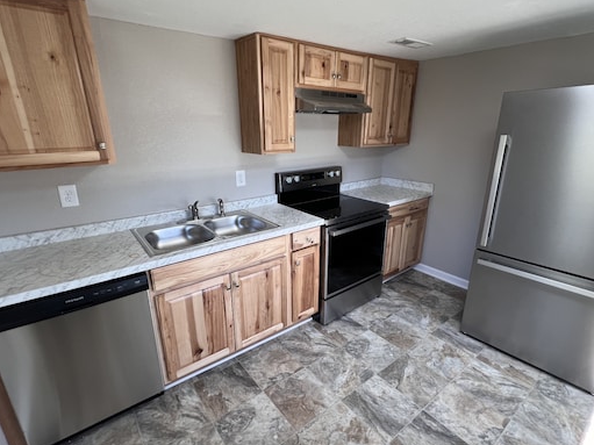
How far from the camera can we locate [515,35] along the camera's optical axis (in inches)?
87.6

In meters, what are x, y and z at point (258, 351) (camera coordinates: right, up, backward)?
(-0.30, -1.00, -2.32)

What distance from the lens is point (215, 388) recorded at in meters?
1.98

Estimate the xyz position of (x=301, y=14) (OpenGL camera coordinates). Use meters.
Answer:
(0.03, 1.19, -1.76)

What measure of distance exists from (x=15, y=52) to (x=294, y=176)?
1.93 meters

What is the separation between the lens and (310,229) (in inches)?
92.3

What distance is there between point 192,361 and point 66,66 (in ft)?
5.84

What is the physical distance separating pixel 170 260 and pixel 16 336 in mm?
716

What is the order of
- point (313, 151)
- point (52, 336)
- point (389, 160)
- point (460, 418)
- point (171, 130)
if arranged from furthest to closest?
point (389, 160)
point (313, 151)
point (171, 130)
point (460, 418)
point (52, 336)

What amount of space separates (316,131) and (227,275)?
171 centimetres

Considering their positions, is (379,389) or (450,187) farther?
(450,187)

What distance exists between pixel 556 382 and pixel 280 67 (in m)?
2.90

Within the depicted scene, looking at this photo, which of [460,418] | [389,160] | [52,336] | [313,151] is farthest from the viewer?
[389,160]

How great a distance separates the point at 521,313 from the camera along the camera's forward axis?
84.3 inches

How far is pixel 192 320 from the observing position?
1.89m

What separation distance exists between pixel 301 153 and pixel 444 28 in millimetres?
1423

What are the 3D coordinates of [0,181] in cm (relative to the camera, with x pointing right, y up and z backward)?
(-163, 22, -166)

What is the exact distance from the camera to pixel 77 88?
1499 millimetres

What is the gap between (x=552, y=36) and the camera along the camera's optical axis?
7.39ft

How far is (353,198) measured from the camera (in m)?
3.05

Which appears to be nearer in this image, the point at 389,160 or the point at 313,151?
the point at 313,151

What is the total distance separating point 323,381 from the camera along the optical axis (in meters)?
2.04

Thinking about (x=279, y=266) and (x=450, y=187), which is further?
(x=450, y=187)
